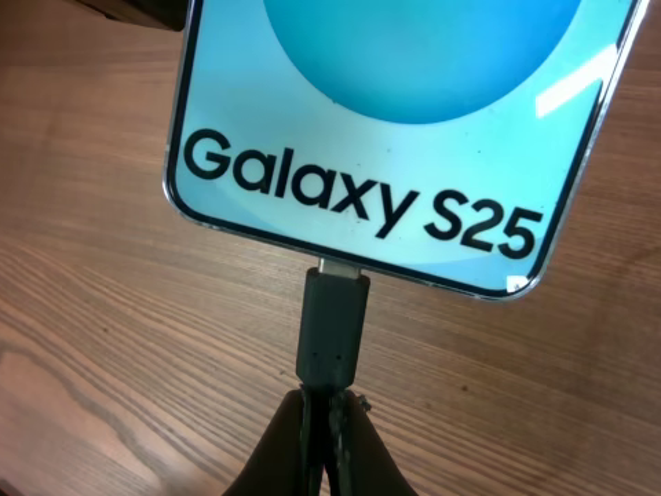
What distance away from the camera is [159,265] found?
0.434 m

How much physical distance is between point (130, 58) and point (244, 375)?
1.350 feet

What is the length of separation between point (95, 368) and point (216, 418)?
5.85 inches

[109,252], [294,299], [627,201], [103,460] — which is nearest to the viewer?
[627,201]

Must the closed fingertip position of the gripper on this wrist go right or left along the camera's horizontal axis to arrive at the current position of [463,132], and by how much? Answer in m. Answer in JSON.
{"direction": "right", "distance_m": 0.022}

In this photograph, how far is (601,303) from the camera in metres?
0.295

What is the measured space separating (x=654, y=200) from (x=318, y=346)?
0.311 metres

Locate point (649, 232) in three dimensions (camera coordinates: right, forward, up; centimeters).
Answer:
(21.0, 29.6, 1.0)

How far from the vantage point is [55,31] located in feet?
2.004

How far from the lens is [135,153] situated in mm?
486

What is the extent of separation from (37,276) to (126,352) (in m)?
0.166

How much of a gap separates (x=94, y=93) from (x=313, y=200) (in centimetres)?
58.0

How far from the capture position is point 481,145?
0.225 feet

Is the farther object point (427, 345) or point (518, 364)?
point (427, 345)

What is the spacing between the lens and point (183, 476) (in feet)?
1.207

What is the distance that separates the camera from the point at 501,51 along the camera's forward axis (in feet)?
0.215

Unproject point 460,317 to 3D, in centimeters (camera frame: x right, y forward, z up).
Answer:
(9.3, 32.4, -5.0)

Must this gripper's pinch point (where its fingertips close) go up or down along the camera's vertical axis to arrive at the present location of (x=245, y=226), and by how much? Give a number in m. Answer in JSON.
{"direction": "up", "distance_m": 0.038}

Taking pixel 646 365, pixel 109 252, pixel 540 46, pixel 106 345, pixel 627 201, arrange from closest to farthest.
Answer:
pixel 540 46, pixel 646 365, pixel 627 201, pixel 106 345, pixel 109 252

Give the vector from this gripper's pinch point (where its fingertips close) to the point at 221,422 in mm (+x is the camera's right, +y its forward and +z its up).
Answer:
(-89, 274, -110)

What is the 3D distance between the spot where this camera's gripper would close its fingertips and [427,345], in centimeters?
24.5

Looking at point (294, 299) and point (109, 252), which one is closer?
point (294, 299)

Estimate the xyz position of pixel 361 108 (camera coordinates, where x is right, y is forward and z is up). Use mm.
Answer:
(5, 70, 22)

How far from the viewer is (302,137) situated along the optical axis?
0.071m

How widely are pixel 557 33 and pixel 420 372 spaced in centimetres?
28.8

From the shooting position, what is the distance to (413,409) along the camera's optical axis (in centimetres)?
31.9

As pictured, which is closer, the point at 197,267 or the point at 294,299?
the point at 294,299
